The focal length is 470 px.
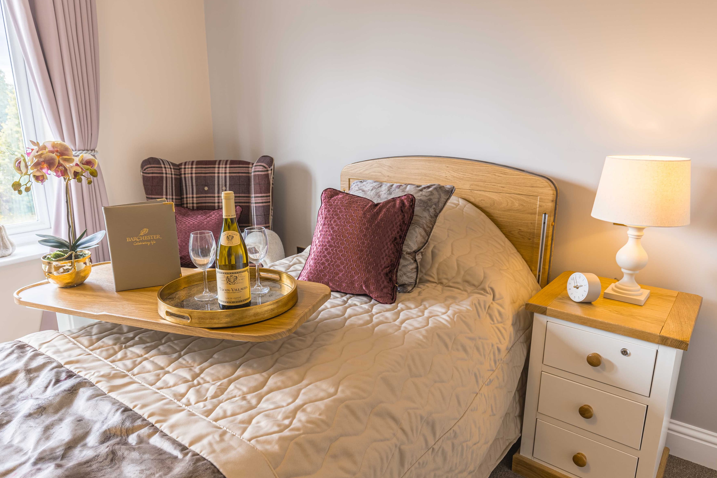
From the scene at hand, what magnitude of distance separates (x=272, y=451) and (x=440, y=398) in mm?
544

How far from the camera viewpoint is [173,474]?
2.70ft

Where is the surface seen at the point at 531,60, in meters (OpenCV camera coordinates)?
(0.71, -0.74, 1.95)

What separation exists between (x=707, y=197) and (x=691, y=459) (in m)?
1.05

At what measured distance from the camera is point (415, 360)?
131cm

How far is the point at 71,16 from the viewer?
2.31 metres

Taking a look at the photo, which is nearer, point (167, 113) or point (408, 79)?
point (408, 79)

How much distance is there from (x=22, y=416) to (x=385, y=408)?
806 mm

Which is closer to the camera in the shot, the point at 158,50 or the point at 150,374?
the point at 150,374

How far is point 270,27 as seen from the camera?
2738 mm

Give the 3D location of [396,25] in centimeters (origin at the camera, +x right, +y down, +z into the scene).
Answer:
(18, -103, 227)

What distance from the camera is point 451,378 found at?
1.36 m

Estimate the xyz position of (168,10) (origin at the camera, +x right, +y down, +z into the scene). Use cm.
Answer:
(-115, -138, 282)

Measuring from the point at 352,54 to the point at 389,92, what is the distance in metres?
0.30

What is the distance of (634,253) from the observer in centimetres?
165

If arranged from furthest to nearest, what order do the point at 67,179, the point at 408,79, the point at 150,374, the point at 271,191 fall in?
1. the point at 271,191
2. the point at 408,79
3. the point at 67,179
4. the point at 150,374

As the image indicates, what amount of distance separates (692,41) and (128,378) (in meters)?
2.06

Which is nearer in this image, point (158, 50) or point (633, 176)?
point (633, 176)

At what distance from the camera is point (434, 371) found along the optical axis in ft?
4.34

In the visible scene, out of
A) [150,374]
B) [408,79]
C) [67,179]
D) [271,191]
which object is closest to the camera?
[150,374]

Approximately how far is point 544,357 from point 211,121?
101 inches

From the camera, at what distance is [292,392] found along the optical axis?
1092mm

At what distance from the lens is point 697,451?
188 cm
